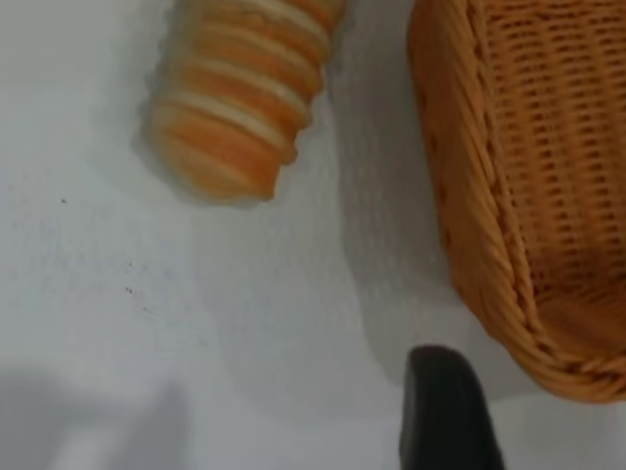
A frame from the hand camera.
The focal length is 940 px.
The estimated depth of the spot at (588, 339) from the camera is 11.3 inches.
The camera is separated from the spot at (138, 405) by 12.5 inches.
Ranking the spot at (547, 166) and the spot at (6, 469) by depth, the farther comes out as the spot at (547, 166).
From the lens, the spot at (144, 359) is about 12.6 inches away.
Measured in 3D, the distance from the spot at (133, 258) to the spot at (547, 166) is 6.3 inches.
